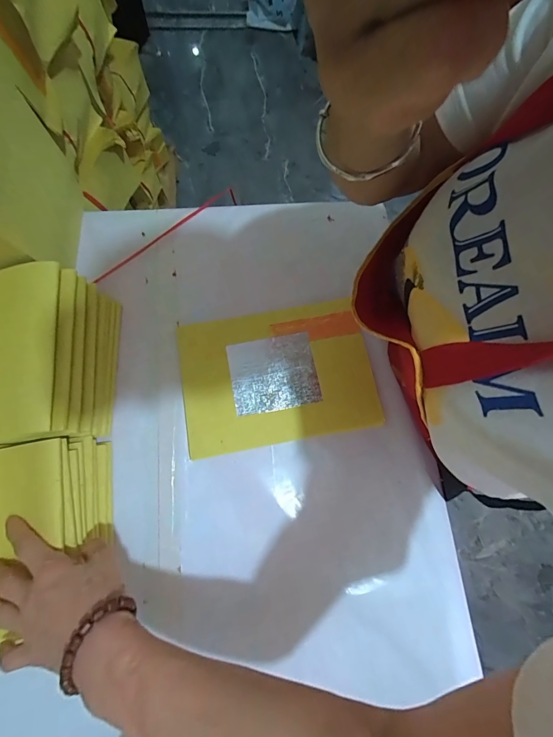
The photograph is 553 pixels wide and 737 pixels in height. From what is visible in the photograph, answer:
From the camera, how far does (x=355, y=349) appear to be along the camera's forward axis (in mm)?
455

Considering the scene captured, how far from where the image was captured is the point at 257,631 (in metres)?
0.39

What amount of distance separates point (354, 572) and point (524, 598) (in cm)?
125.8

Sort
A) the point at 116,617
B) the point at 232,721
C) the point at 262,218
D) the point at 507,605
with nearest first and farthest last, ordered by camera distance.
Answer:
the point at 232,721
the point at 116,617
the point at 262,218
the point at 507,605

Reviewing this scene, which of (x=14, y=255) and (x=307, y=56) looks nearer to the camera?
(x=14, y=255)

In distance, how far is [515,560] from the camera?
131.8 centimetres

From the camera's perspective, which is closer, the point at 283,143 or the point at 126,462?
the point at 126,462

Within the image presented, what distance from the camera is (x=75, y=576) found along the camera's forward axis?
0.29 m

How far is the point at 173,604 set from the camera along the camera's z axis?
0.40m

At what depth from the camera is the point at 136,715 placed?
0.23 metres

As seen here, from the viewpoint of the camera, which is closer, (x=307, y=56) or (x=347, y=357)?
(x=347, y=357)

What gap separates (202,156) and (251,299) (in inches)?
53.90

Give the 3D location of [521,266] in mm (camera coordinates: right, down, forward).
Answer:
(128, -55, 188)

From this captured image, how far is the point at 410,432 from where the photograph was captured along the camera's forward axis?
452 mm

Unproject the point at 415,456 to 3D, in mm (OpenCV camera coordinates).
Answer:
(165, 101, 447)

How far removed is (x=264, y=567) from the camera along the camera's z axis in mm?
412

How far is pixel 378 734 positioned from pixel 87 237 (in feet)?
1.71

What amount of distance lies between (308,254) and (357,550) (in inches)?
14.39

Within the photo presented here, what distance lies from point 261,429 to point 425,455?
20.0cm

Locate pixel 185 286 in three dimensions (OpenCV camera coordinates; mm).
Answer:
(-122, -113, 467)

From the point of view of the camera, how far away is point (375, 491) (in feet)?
1.44

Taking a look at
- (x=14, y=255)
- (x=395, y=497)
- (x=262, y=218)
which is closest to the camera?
(x=14, y=255)

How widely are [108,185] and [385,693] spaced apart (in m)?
1.00
